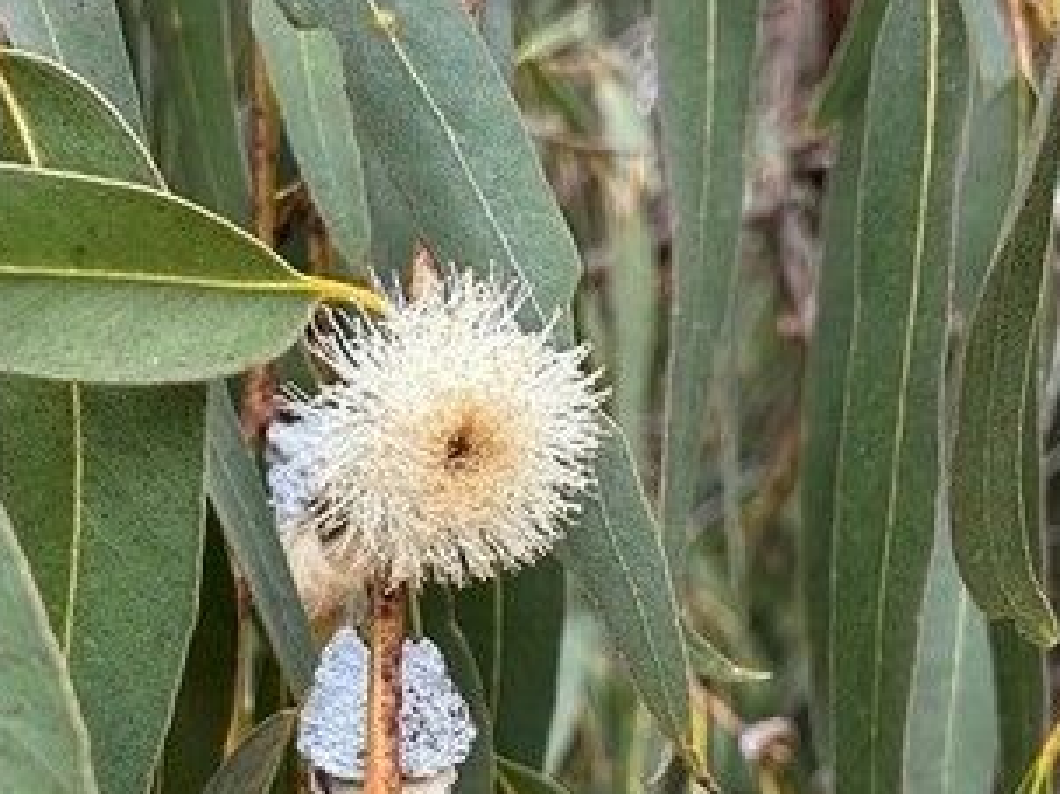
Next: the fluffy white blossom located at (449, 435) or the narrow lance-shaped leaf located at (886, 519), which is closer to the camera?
the fluffy white blossom

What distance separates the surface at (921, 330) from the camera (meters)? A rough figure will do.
0.55 m

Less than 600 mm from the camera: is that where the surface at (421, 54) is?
yes

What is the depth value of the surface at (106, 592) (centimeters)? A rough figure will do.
43 cm

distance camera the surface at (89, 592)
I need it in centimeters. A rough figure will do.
43 cm

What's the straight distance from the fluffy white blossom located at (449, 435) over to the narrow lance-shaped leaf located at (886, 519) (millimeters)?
120 mm

